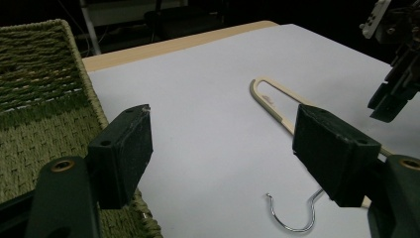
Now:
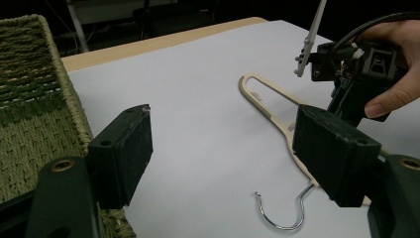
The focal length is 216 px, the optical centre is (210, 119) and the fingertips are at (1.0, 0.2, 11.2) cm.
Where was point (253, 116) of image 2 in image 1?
[263, 119]
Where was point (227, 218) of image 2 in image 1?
[238, 218]
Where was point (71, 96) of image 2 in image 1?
[96, 97]
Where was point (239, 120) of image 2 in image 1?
[249, 123]
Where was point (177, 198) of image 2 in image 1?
[189, 197]
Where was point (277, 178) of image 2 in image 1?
[288, 181]
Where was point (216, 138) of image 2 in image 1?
[227, 140]
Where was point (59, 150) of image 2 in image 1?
[78, 148]
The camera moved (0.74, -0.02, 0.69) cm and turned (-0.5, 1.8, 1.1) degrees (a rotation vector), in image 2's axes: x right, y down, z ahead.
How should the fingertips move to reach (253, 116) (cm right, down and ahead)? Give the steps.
In image 1: (263, 119)
Lens distortion: small
With the camera's turn undone = (263, 119) rotated by (0.5, -1.8, -1.1) degrees = (256, 116)
Disparity in x = 256 − 253 = 3 px, too small to triangulate
Depth by eye ≈ 34.3 cm
Right of the camera = (x − centre x) × depth / focal length = (253 − 210) × 34.3 / 216 = 6.8 cm
Down from the camera = (y − centre y) × depth / focal length = (116 − 119) × 34.3 / 216 = -0.5 cm
From the fingertips = (right, down, depth) − fingertips = (6.8, -0.5, 34.3) − (1.0, 0.2, 11.2) = (5.8, -0.7, 23.1) cm
Between the fingers? no
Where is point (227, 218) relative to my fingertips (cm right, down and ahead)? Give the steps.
In image 1: (238, 218)
Lens distortion: small
With the camera's turn undone = (238, 218) rotated by (0.5, -1.8, -1.1) degrees = (233, 215)
Disparity in x = 233 − 227 = 6 px, too small to triangulate
Depth by eye ≈ 22.5 cm
Right of the camera = (x − centre x) × depth / focal length = (227 − 210) × 22.5 / 216 = 1.8 cm
Down from the camera = (y − centre y) × depth / focal length = (218 − 119) × 22.5 / 216 = 10.3 cm
From the fingertips = (right, down, depth) − fingertips = (1.8, 10.3, 22.5) − (1.0, 0.2, 11.2) = (0.8, 10.1, 11.3) cm
Between the fingers? no
